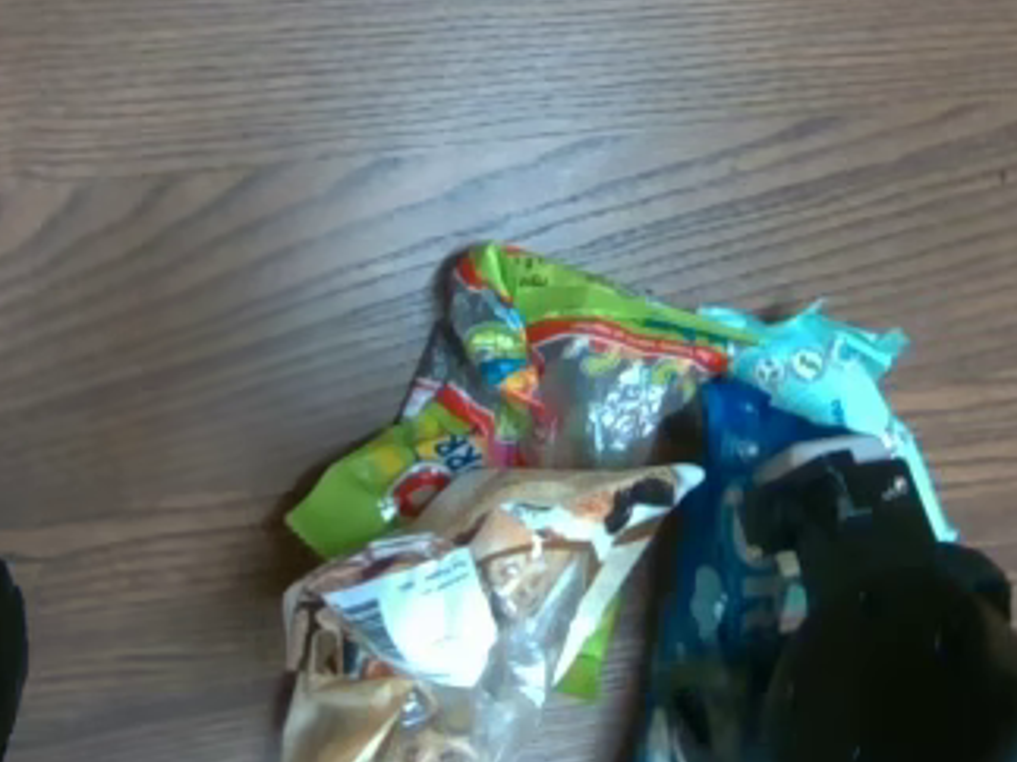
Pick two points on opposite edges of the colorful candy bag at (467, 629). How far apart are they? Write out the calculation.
Real size ≈ 8.0 cm
Edge pixels: (350, 554), (549, 682)
Apparent size = √((549 − 350)² + (682 − 554)²) = 237 px
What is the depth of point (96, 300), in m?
0.382
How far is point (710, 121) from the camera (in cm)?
43.3
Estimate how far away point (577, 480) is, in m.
0.347
